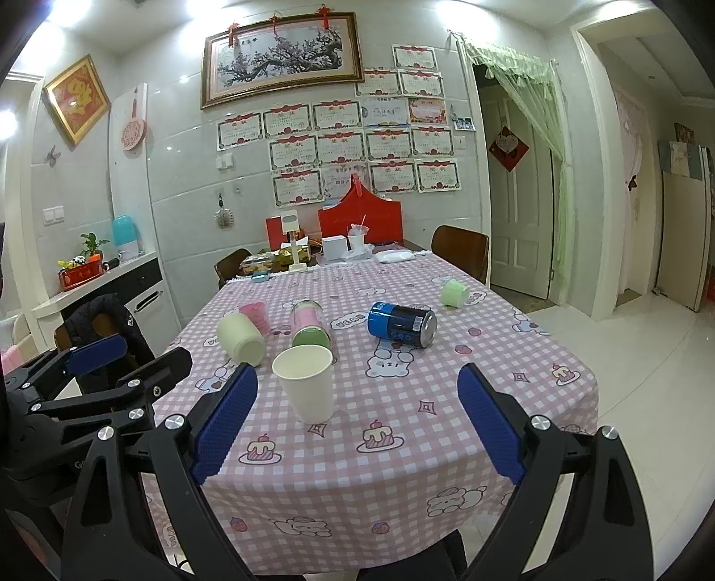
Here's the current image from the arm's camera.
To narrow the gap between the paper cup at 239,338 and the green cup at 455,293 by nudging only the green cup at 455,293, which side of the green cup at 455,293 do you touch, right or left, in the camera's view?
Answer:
right
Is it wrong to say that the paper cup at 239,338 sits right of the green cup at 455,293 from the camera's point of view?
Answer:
yes
